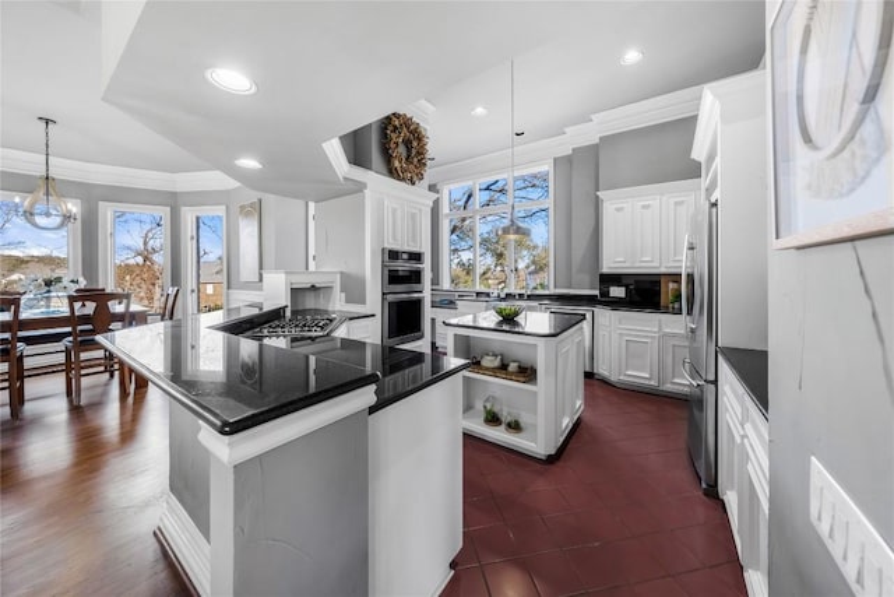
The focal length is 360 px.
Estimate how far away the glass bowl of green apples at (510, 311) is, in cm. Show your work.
Edges: (493, 310), (523, 310)
Actual size ~ 24.7 cm
Apparent size = 523 - 493 = 30 px
Distance = focal length * actual size / apparent size = 360 * 24.7 / 30 = 296.4 cm
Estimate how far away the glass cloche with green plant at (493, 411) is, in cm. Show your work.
Edges: (491, 395), (493, 426)
Actual size ~ 23.9 cm
Apparent size = sqrt((493 - 491)**2 + (426 - 395)**2) = 31 px
Distance = focal length * actual size / apparent size = 360 * 23.9 / 31 = 277.5 cm
